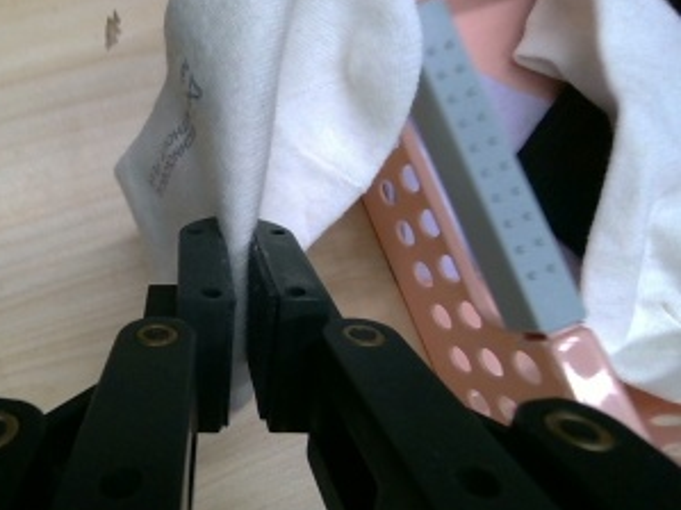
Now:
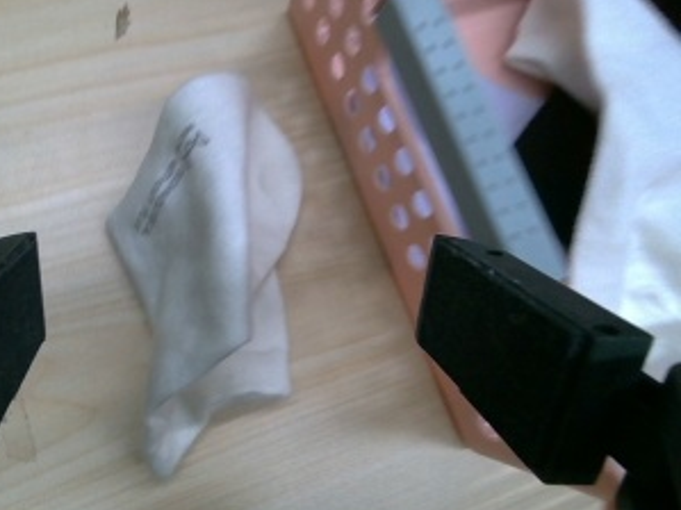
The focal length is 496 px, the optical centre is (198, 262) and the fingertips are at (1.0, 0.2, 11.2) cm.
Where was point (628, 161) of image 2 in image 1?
[643, 170]
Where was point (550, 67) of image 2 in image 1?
[561, 66]
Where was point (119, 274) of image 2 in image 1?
[120, 297]
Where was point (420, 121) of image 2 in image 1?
[436, 168]
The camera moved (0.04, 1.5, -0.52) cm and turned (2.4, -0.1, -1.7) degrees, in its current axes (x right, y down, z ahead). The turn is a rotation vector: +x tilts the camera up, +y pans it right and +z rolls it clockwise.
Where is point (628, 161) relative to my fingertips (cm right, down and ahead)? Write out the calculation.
Same point in image 1: (643, 170)
Lens distortion: small
Corrected for the turn = (643, 170) rotated by (-2.4, 0.1, 1.7) degrees = (644, 204)
Disparity in y = 204 - 161 = 43 px
Pixels from centre = 204 - 262 = -58 px
Depth = (focal length * move down - pixels from centre * move ahead) / disparity = (496 * 1.5 - (-58) * (-0.52)) / 43 = (744 - 30.16) / 43 = 713.84 / 43 = 16.6 cm
Right of the camera: about 14.6 cm
Down from the camera: about -3.4 cm
Offset = (right, down, depth) - fingertips = (14.6, -3.4, 16.6) - (1.0, 0.2, 11.2) = (13.6, -3.6, 5.4) cm
Between the fingers? no
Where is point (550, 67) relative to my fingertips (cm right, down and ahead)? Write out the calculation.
Same point in image 1: (561, 66)
Lens distortion: small
Corrected for the turn = (561, 66) rotated by (-2.4, 0.1, 1.7) degrees = (562, 100)
Disparity in y = 100 - 67 = 33 px
Pixels from centre = 100 - 262 = -162 px
Depth = (focal length * move down - pixels from centre * move ahead) / disparity = (496 * 1.5 - (-162) * (-0.52)) / 33 = (744 - 84.24) / 33 = 659.76 / 33 = 20.0 cm
Right of the camera: about 14.3 cm
Down from the camera: about -8.0 cm
Offset = (right, down, depth) - fingertips = (14.3, -8.0, 20.0) - (1.0, 0.2, 11.2) = (13.3, -8.2, 8.8) cm
Between the fingers? no
